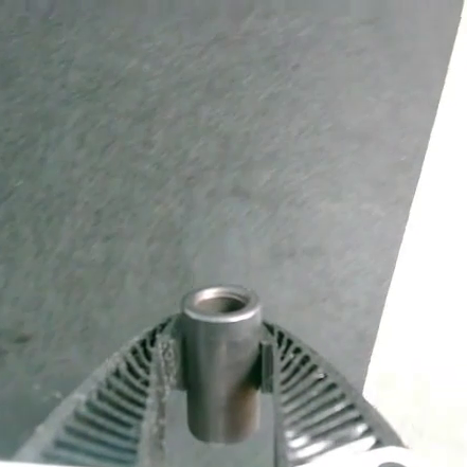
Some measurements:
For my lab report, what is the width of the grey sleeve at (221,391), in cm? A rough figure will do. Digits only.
2
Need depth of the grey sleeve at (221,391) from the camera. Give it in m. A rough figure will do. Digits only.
0.12
